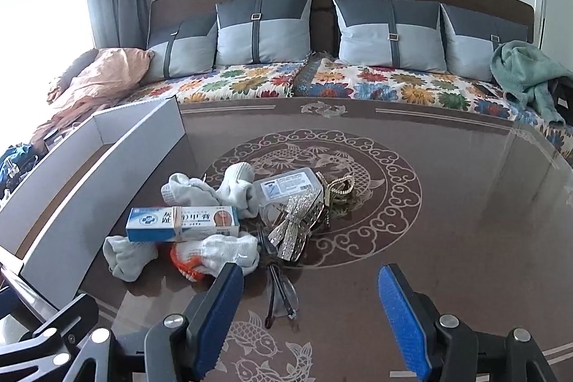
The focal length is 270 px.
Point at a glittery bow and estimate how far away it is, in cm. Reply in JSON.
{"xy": [300, 215], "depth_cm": 29.8}
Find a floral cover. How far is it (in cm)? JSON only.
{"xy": [334, 78], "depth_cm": 102.2}
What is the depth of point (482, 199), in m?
0.37
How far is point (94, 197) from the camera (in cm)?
32.0
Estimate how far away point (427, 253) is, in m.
0.31
